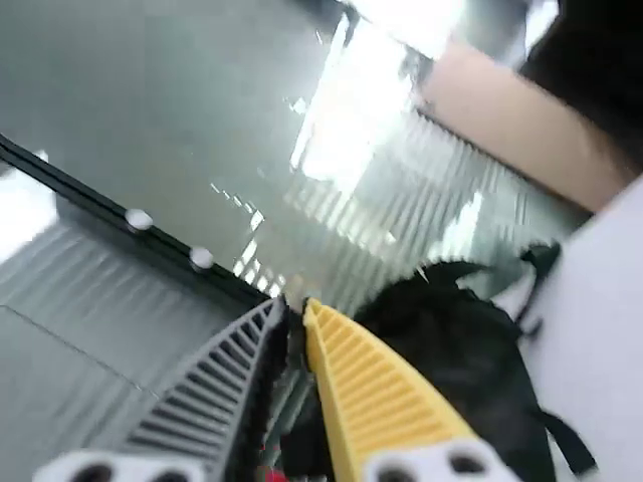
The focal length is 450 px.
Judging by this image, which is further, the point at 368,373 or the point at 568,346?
the point at 568,346

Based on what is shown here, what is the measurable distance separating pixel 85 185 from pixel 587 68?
864mm

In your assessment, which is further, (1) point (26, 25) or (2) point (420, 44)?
(2) point (420, 44)

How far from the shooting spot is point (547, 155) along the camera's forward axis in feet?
2.987

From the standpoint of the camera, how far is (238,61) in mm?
872

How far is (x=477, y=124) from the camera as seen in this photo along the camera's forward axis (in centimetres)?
94.7

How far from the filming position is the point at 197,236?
634 mm

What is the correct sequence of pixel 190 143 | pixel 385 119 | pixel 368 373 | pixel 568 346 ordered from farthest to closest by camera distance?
pixel 385 119 → pixel 190 143 → pixel 568 346 → pixel 368 373

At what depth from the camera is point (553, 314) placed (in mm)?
528

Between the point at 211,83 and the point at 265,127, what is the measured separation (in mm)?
129

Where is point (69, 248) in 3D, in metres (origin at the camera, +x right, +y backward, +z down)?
(-0.302, -0.551, 0.008)

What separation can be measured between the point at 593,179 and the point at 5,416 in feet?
3.252

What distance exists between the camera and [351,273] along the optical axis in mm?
673

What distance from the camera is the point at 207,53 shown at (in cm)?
85.6

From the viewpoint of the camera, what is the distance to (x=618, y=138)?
0.876 m

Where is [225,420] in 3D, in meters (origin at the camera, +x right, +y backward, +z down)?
(-0.018, -0.089, 0.035)

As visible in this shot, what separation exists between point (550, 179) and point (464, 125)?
20.2 centimetres

